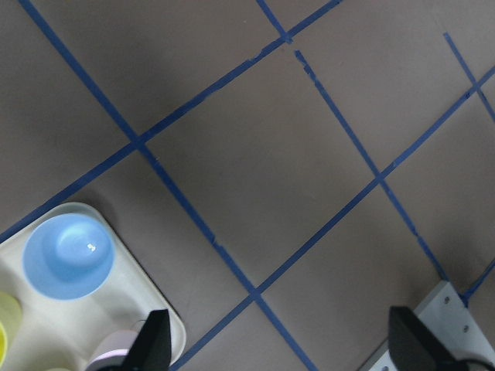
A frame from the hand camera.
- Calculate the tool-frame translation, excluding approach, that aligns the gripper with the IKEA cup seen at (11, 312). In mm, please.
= left: 242; down: 82
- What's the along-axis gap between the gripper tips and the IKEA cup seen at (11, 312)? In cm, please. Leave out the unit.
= 17
